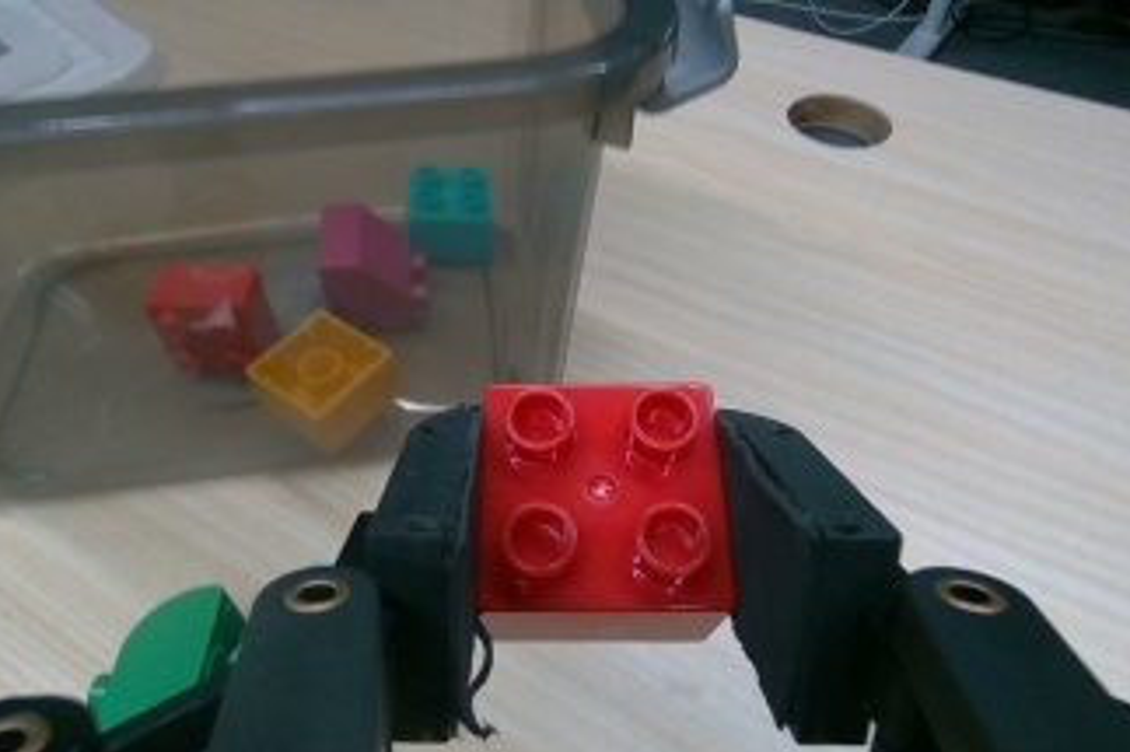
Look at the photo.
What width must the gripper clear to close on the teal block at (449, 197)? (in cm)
1.8
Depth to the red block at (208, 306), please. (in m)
0.171
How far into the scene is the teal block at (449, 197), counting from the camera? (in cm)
15.8
